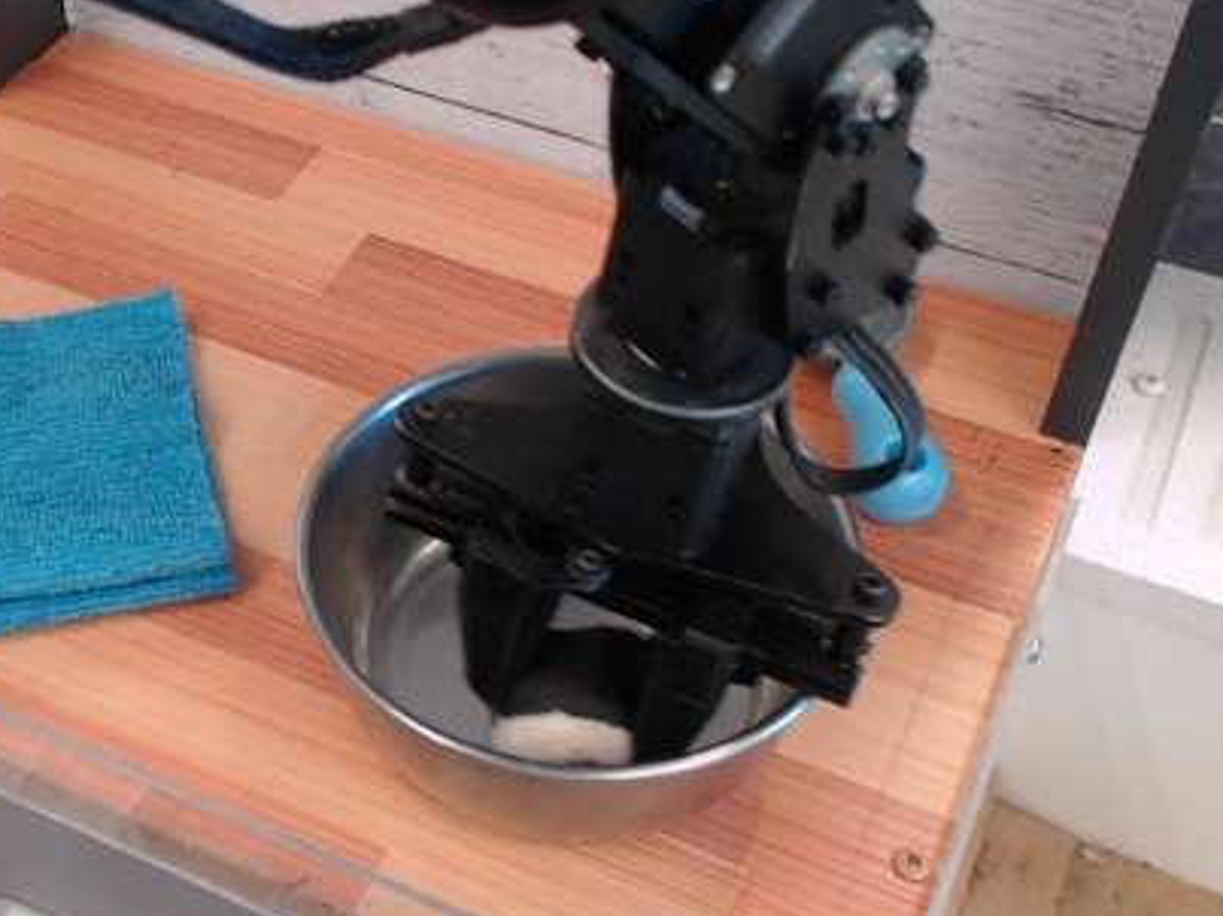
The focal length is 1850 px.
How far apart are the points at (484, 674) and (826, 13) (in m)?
0.184
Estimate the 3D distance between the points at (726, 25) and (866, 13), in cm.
2.5
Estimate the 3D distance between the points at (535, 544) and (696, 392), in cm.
6.9
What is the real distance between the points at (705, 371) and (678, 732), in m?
0.097
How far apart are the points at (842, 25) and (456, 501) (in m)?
0.150
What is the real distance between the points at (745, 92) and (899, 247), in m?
0.069
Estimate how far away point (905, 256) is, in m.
0.311
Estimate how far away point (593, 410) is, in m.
0.332
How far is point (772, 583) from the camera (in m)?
0.346
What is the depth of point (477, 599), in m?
0.375
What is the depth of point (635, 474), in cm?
33.8
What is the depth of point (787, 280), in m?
0.290
